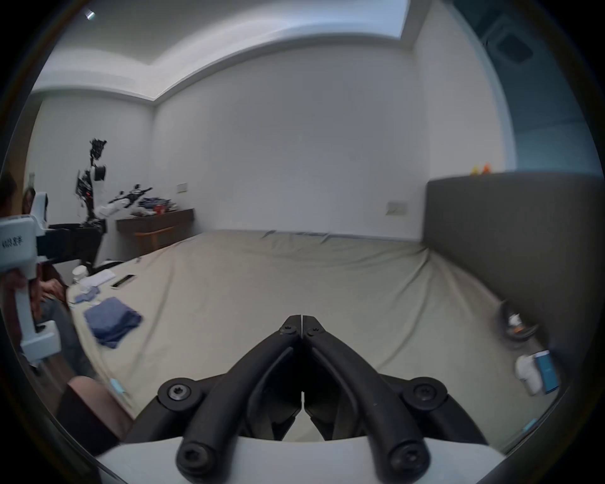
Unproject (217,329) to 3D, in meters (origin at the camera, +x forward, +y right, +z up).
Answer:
(0.401, -0.224, -0.228)

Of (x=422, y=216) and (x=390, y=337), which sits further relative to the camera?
(x=422, y=216)

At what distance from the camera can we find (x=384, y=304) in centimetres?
51.2

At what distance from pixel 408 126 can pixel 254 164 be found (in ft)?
4.40

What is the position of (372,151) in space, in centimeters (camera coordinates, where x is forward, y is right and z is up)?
(121.0, 54.2, 70.4)

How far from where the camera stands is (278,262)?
869 mm

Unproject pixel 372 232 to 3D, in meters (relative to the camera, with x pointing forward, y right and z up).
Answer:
(1.370, 0.567, 0.080)

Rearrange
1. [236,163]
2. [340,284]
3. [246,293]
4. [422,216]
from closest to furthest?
[246,293] < [340,284] < [422,216] < [236,163]

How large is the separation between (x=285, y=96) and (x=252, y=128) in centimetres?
41.3

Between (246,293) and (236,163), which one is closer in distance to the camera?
(246,293)

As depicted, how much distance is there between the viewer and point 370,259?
0.90m

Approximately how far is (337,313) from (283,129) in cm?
144.7

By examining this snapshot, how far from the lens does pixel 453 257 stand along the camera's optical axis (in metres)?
0.77

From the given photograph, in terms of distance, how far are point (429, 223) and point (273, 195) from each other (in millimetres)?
1277

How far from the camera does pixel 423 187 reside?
117.2 cm

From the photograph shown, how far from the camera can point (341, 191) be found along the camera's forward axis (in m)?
1.35

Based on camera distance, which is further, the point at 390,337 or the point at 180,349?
the point at 390,337

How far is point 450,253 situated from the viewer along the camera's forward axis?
81.1 centimetres

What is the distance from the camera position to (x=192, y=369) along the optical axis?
26.4 centimetres

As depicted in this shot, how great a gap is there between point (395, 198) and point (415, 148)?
1.503 ft

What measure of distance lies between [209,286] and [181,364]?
1.201 feet

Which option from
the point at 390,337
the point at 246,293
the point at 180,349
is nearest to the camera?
the point at 180,349

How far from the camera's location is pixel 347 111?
115.7 centimetres
